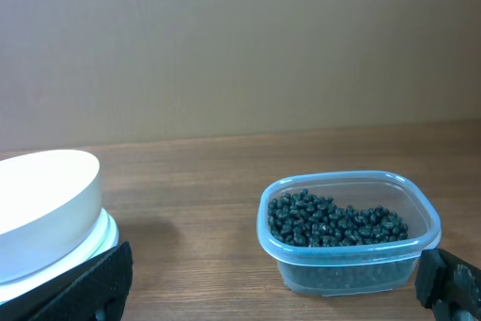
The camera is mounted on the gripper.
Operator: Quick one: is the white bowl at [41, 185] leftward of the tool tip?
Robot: yes
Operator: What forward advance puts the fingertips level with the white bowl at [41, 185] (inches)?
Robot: Still 9.5 inches.
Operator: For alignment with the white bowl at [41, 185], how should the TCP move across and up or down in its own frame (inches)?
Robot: The gripper should go 11.5 inches left and 4.7 inches down.
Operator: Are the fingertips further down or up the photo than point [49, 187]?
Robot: In the photo, the fingertips appear further down.
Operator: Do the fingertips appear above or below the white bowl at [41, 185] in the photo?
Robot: The fingertips appear below the white bowl at [41, 185] in the photo.
